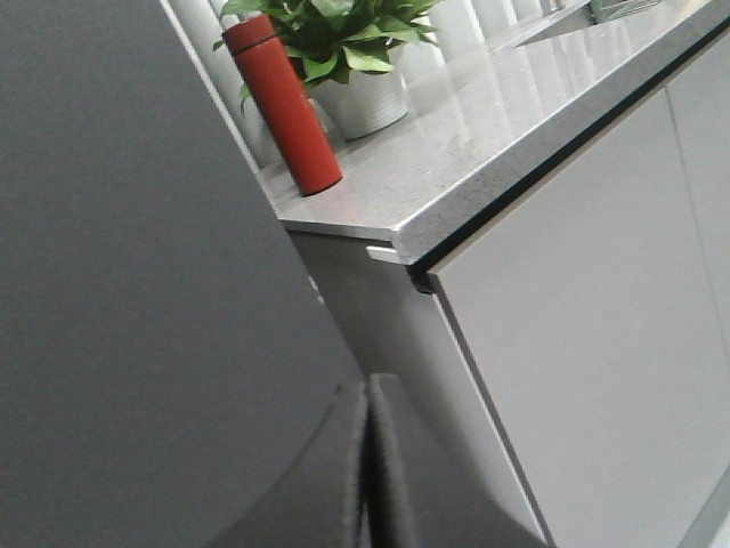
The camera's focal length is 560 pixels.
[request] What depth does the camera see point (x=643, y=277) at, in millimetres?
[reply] 844 millimetres
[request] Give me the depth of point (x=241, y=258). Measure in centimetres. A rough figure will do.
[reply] 46 centimetres
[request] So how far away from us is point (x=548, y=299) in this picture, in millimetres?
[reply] 713 millimetres
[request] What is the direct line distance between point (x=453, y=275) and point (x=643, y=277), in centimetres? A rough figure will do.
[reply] 39 centimetres
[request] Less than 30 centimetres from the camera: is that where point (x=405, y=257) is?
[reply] nope
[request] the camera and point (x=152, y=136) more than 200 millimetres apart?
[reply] yep
